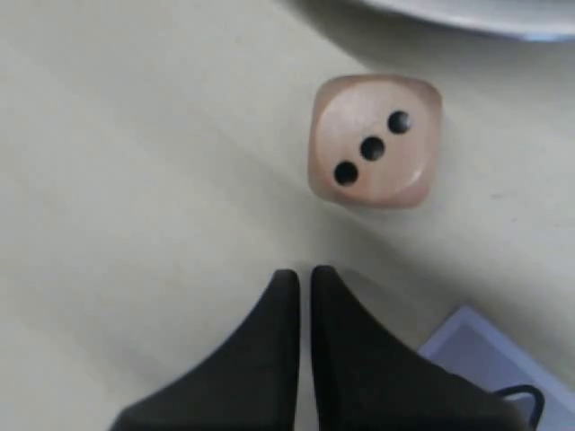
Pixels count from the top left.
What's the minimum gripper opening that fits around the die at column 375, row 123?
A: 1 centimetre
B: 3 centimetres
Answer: B
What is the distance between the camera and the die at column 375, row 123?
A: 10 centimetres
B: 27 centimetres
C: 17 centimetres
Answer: A
